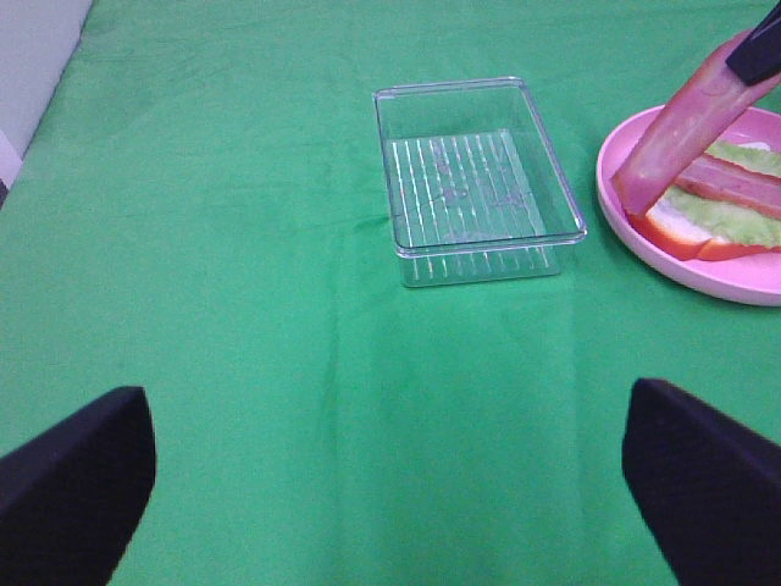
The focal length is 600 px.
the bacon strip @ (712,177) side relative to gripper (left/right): Right
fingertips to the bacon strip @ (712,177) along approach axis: 35.6 cm
